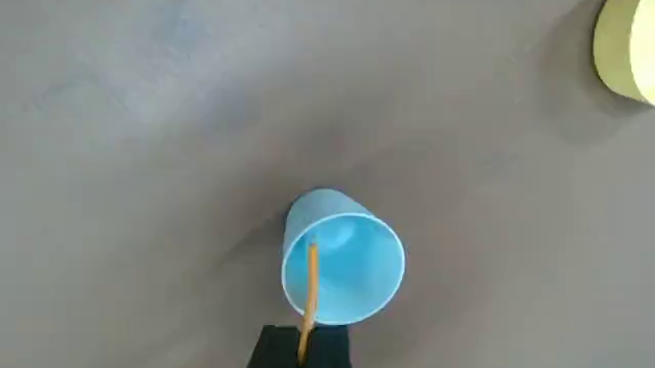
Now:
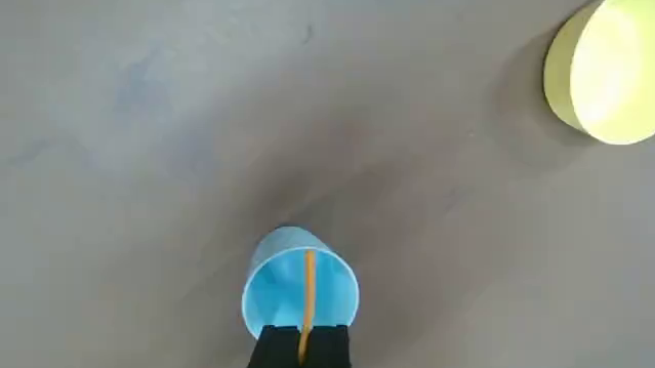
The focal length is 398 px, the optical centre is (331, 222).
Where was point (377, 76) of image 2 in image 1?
[423, 34]
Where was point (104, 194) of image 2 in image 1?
[125, 148]
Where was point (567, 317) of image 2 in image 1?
[597, 304]
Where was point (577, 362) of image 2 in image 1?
[604, 352]
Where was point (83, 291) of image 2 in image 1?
[97, 257]
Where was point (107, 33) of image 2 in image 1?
out of view
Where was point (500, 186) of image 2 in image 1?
[540, 160]
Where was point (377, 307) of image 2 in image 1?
[408, 285]
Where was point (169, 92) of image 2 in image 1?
[203, 38]
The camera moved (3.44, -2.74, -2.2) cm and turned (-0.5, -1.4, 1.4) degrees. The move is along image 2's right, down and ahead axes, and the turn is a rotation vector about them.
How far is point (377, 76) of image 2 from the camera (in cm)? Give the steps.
Same point in image 1: (423, 34)
Lens distortion: small
With the camera's turn undone = (423, 34) rotated by (0.5, 1.4, -1.4) degrees = (429, 26)
Shift in x = 429 - 377 = 52 px
Pixels from centre = 429 - 331 = 98 px
Depth = (focal length * move right - pixels from centre * move ahead) / shift = (398 * 3.44 - 98 * (-2.2)) / 52 = (1369.12 - (-215.6)) / 52 = 1584.72 / 52 = 30.5 cm
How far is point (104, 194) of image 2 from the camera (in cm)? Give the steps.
Same point in image 1: (125, 148)
Lens distortion: small
With the camera's turn undone = (125, 148) rotated by (0.5, 1.4, -1.4) degrees = (135, 150)
Shift in y = 150 - 194 = -44 px
Pixels from centre = 150 - 222 = -72 px
Depth = (focal length * move down - pixels from centre * move ahead) / shift = (398 * (-2.74) - (-72) * (-2.2)) / (-44) = (-1090.52 - 158.4) / (-44) = -1248.92 / (-44) = 28.4 cm
